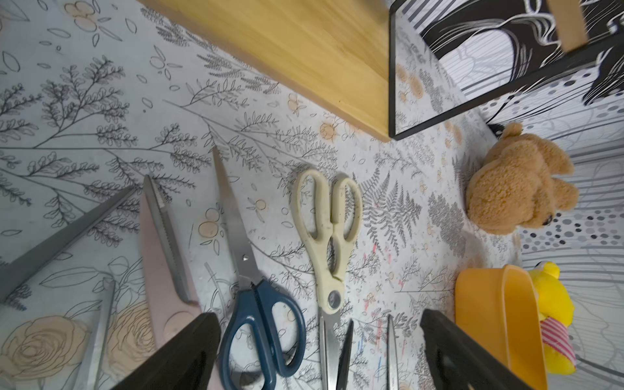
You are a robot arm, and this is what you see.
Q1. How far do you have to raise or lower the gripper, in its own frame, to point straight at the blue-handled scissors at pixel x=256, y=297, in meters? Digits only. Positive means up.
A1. -0.046

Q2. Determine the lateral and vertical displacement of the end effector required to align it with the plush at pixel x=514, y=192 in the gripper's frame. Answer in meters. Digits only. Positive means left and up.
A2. -0.309, -0.061

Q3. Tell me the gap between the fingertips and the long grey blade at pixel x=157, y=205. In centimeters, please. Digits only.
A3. 11.5

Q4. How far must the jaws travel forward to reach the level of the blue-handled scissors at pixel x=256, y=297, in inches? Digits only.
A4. 1.9

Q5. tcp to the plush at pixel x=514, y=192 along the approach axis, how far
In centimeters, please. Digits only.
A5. 24.4

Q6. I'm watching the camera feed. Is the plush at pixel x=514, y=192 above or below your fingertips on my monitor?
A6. above

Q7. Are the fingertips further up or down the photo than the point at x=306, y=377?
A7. up

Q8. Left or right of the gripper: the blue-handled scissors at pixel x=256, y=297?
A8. left

